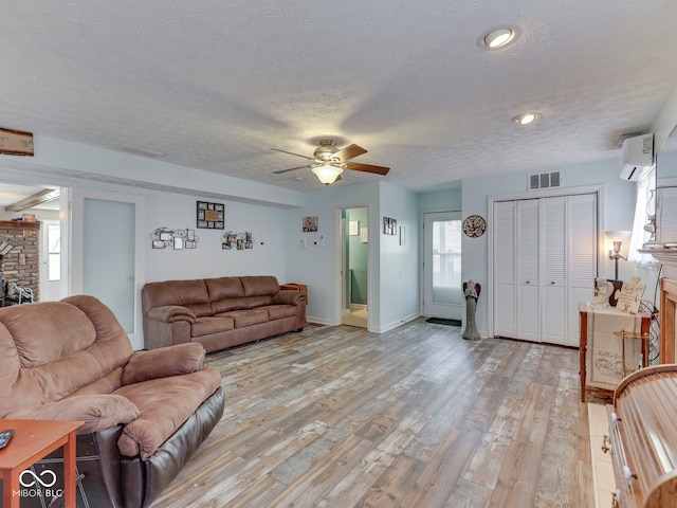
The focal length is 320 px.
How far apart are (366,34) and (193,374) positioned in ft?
7.81

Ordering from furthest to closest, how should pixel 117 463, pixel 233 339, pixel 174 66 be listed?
pixel 233 339
pixel 174 66
pixel 117 463

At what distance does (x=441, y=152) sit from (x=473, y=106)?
1.23 meters

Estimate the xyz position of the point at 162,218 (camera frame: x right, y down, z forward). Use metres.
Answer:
(-2.56, -0.51, 4.66)

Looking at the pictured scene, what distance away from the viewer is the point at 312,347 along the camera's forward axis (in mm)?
4512

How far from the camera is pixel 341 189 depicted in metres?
5.76

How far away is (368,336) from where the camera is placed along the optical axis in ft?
16.8

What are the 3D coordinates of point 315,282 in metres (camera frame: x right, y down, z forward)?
(-0.43, 0.53, 6.11)

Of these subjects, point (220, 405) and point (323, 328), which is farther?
point (323, 328)

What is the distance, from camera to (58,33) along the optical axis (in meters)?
1.70

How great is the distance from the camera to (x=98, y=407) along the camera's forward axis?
57.6 inches

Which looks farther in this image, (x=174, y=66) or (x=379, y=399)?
(x=379, y=399)

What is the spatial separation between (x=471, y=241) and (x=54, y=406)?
5109mm

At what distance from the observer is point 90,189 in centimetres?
394

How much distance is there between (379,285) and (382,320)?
58 cm

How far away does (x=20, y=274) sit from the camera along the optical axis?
6.51 metres

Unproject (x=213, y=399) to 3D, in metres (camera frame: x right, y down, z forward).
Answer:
(-0.85, 0.99, 2.19)

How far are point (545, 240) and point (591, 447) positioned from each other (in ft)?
10.1

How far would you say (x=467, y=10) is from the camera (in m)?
1.54

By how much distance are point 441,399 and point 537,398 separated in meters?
0.86

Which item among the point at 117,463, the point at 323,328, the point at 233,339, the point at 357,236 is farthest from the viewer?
the point at 357,236

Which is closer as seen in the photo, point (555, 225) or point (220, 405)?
point (220, 405)

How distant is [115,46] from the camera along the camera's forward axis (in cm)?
181
